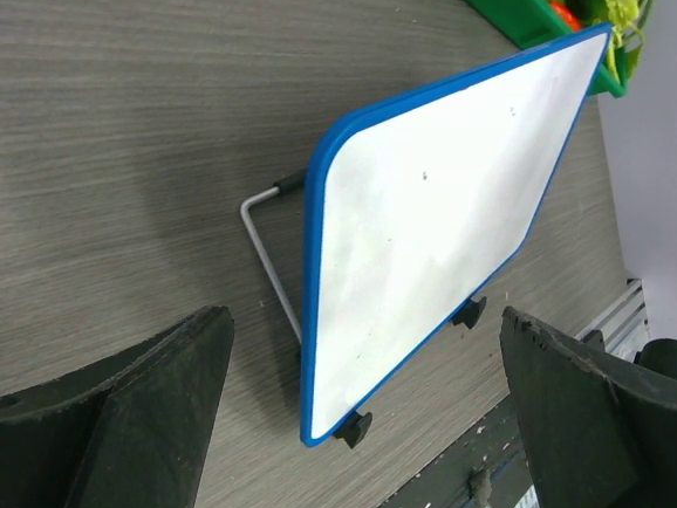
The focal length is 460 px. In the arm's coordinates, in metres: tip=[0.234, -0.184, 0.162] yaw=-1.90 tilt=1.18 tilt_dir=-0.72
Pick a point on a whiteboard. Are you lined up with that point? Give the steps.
Whiteboard: at (428, 179)
Where the gripper would land if lowered straight down: (191, 323)
Gap right in the picture ≈ 0.059 m
Gap up in the picture ≈ 0.066 m
Picture right, in the arm's axes = (cos(yaw), sin(yaw)) = (cos(-1.90), sin(-1.90)) = (-0.323, -0.946)
Picture up, in the arm's axes = (-sin(yaw), cos(yaw)) = (0.946, -0.323)
Move = gap right * picture right + gap up * picture up = 0.059 * (-0.323, -0.946) + 0.066 * (0.946, -0.323) = (0.043, -0.077) m
New position = tip + move = (0.234, -0.184) + (0.043, -0.077) = (0.277, -0.261) m
Length of the move = sqrt(0.043^2 + (-0.077)^2) = 0.088 m
Lined up (within 0.02 m)? 0.088 >= 0.02, so no
